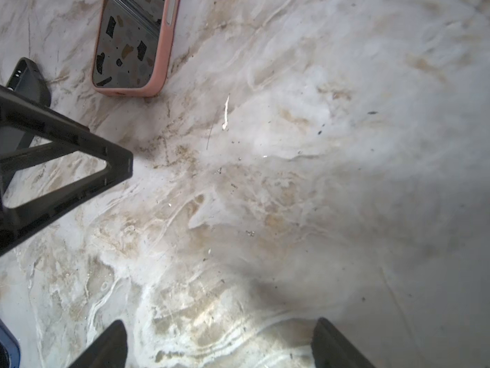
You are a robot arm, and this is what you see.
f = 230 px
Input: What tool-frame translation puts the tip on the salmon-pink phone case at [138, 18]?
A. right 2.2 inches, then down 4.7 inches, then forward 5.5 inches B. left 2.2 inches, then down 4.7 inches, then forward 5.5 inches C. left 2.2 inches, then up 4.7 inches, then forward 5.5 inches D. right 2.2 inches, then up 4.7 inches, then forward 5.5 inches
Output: C
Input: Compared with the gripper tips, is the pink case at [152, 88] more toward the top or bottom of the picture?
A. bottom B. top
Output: B
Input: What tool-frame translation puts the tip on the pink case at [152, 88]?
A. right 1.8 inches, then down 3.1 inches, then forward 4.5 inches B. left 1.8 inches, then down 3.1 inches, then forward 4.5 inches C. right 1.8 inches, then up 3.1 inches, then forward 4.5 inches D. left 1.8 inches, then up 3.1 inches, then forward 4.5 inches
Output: D
